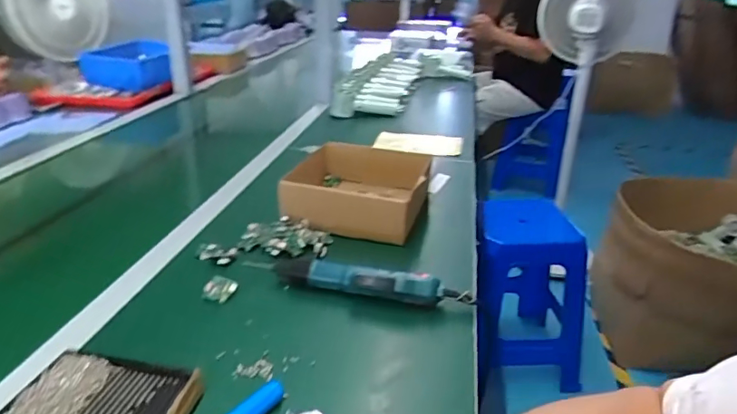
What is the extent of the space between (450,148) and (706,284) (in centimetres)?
86.4

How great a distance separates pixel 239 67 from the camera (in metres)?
2.09

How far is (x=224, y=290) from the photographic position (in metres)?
0.60

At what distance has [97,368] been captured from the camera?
46.5cm

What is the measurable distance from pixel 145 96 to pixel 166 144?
156 mm

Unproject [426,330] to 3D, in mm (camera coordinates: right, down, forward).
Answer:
(66, 140, 578)

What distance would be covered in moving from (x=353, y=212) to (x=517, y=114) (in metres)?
2.26

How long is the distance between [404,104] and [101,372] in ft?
3.80

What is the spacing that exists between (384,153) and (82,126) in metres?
0.90

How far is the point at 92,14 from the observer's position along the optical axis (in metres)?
1.82

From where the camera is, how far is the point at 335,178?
0.91 m

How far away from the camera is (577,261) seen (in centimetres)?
143.2

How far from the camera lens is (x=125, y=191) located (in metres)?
1.65

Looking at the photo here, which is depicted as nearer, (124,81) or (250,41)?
(124,81)

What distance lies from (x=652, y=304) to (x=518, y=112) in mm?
1482

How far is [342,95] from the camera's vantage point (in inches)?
53.78

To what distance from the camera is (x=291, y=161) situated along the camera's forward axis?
3.513 feet

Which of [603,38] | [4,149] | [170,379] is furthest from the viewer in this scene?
[603,38]

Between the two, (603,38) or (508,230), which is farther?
(603,38)

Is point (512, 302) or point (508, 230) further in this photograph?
point (512, 302)

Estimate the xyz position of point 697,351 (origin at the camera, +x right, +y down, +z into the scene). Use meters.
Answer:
(0.964, 0.422, 1.498)

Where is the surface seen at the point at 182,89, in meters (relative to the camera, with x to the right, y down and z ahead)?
(-0.583, -0.370, 1.590)

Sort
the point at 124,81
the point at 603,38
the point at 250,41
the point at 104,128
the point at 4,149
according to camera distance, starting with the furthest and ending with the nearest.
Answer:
the point at 250,41
the point at 603,38
the point at 124,81
the point at 104,128
the point at 4,149
